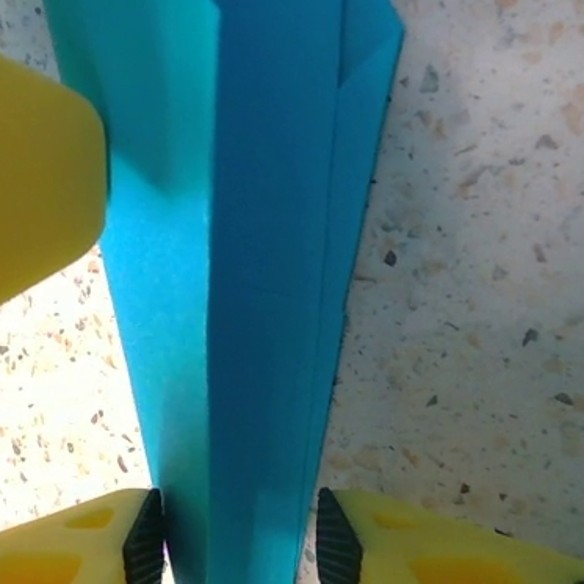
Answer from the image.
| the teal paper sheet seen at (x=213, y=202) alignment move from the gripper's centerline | left 0.1 inches / up 1.8 inches |
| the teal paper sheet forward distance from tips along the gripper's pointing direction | 0.5 inches |
